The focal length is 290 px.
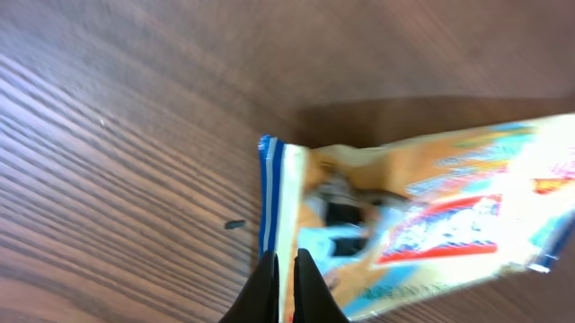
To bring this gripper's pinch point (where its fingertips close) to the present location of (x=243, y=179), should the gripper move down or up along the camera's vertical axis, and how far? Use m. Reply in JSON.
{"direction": "up", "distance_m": 0.024}

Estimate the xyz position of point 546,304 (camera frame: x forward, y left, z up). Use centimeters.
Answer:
(28.7, -25.7, -14.1)

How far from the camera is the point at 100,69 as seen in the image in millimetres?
131

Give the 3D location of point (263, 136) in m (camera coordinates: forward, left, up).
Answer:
(0.158, 0.013, 0.014)

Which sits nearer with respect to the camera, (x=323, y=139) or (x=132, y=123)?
(x=132, y=123)

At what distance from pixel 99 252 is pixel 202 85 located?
120 millimetres

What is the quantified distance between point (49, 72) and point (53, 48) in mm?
11

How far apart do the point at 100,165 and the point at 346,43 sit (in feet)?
0.46

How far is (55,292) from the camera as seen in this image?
0.593 ft

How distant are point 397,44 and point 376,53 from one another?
0.038ft

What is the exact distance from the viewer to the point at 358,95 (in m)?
0.16

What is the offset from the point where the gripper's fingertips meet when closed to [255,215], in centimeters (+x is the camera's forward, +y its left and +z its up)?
(8.5, 1.9, 0.1)

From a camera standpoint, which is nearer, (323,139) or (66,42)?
(66,42)

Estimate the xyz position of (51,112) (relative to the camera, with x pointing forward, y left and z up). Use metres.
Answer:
(0.135, 0.111, 0.023)

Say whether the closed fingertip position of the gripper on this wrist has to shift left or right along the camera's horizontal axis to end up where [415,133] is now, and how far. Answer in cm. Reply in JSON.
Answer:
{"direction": "right", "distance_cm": 7.7}

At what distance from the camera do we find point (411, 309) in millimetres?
250

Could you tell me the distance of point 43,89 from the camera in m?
0.13

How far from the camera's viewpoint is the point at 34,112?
13.4 centimetres

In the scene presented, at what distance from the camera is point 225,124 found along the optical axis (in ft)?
0.50

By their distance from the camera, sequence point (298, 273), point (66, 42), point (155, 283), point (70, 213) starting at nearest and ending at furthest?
point (298, 273) < point (66, 42) < point (70, 213) < point (155, 283)

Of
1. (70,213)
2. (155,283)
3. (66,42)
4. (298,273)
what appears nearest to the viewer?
(298,273)

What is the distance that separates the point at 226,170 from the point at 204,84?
0.157ft

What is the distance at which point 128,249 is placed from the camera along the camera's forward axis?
0.576 feet

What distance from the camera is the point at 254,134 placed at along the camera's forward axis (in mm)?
157

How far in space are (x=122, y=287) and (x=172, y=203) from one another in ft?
0.24

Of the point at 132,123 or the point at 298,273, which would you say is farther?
the point at 132,123

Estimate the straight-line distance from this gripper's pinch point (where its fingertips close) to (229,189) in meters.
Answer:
0.08
